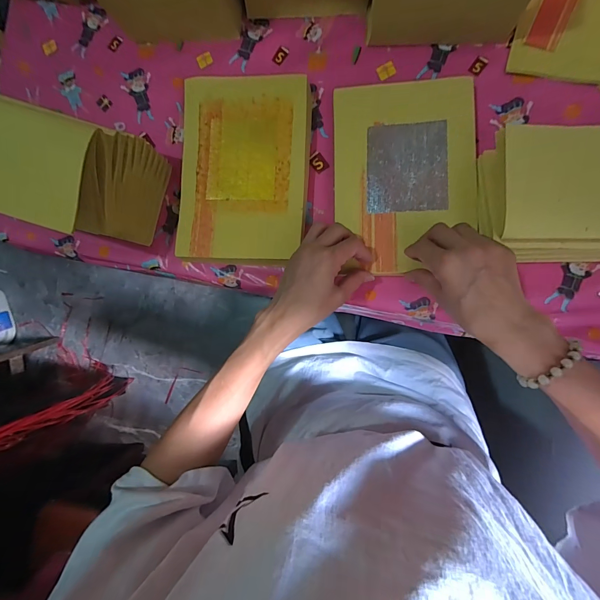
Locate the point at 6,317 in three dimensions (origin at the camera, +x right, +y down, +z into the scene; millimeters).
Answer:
(-1129, 66, 1255)

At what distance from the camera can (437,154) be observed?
14.97 inches

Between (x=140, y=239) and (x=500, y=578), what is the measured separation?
1.570 feet

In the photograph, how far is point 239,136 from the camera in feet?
1.357

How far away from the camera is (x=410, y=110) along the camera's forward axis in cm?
38.5

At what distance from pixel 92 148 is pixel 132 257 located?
15.8 cm

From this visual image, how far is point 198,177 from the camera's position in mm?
418

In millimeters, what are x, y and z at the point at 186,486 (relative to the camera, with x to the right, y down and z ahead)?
(-109, 178, 313)

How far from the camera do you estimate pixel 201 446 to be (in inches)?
12.74

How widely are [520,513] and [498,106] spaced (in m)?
0.426

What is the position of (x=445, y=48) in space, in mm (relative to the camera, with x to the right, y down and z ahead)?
(180, -312, 405)

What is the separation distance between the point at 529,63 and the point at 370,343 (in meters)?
0.426

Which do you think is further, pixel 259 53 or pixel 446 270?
pixel 259 53

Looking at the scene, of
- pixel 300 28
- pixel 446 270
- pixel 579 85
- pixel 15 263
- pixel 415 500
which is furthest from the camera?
pixel 15 263

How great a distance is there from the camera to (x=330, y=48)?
1.388ft

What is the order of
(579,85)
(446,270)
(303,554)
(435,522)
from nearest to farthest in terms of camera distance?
(303,554)
(435,522)
(446,270)
(579,85)

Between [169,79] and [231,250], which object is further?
[169,79]

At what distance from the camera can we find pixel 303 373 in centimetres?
53.6

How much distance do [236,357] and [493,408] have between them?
718 millimetres

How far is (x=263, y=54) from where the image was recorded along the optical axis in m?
0.437

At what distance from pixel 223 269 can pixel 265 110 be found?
20.7 centimetres

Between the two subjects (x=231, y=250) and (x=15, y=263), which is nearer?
(x=231, y=250)

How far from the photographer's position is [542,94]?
0.381m
